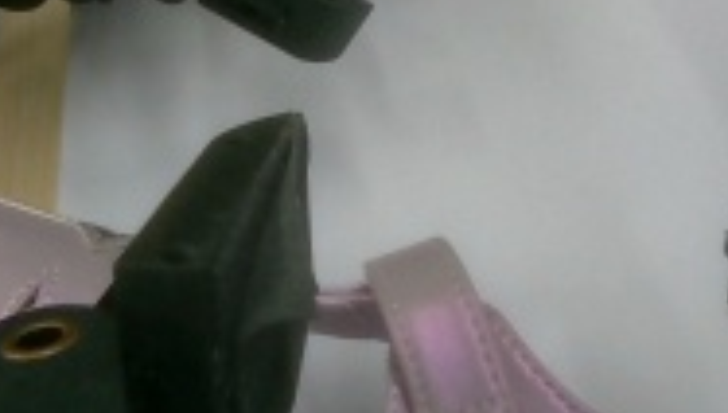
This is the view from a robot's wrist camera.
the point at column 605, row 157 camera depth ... 22.6 cm.
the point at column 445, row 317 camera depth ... 12.5 cm.
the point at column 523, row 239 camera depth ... 21.5 cm.
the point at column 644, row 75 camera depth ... 24.1 cm.
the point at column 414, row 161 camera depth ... 23.7 cm.
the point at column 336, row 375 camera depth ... 20.3 cm.
